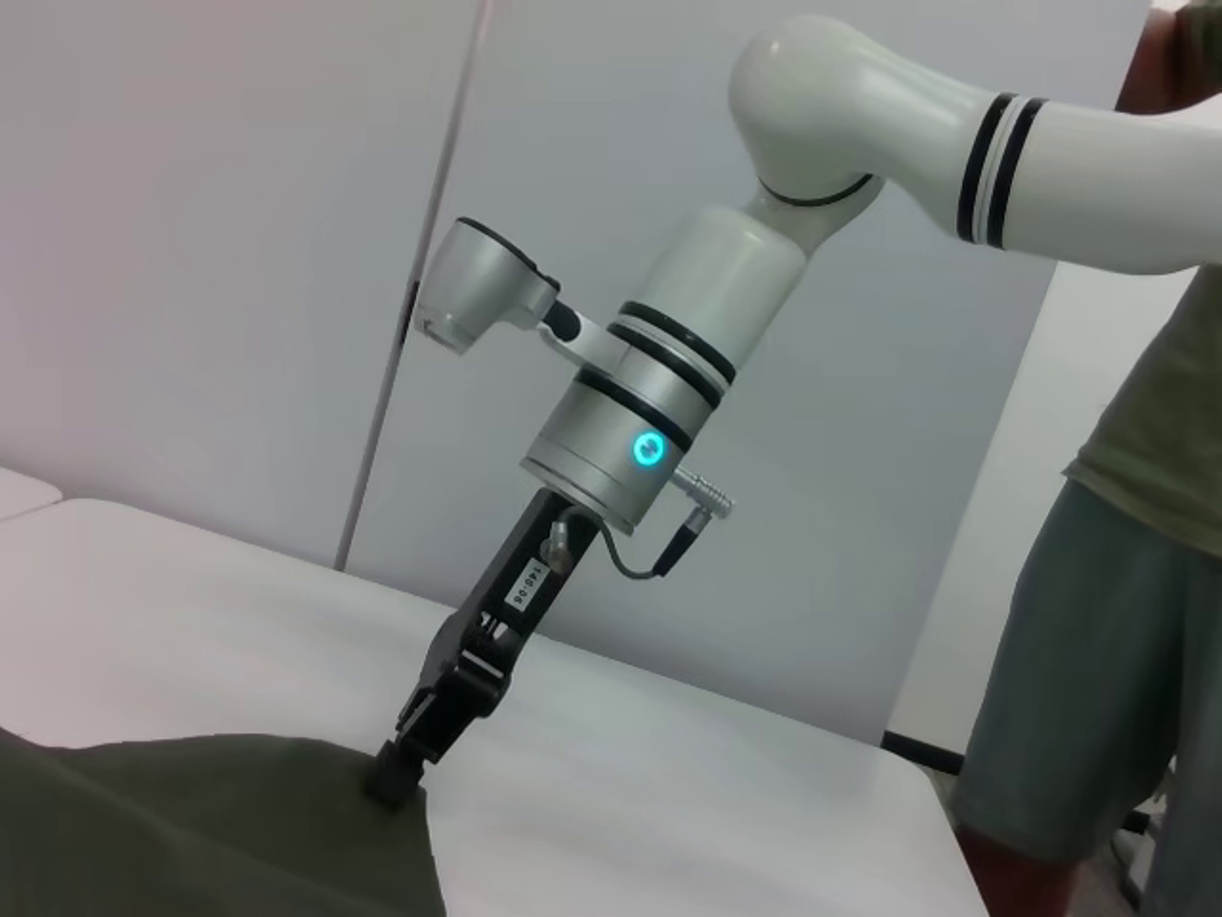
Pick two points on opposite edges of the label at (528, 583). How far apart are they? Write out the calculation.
True span ≈ 2.1 cm
Endpoints: (512, 607), (542, 564)
Span in the image = √((542 - 512)² + (607 - 564)²) = 52 px
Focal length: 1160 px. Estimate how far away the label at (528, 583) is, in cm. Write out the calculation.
Depth = focal length · true span / span in the image = 1160 · 2.1 / 52 = 46.8 cm
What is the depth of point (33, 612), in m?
0.590
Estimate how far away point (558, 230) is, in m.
0.742
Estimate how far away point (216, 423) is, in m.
0.777
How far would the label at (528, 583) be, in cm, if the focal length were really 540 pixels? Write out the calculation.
Depth = focal length · true span / span in the image = 540 · 2.1 / 52 = 21.8 cm
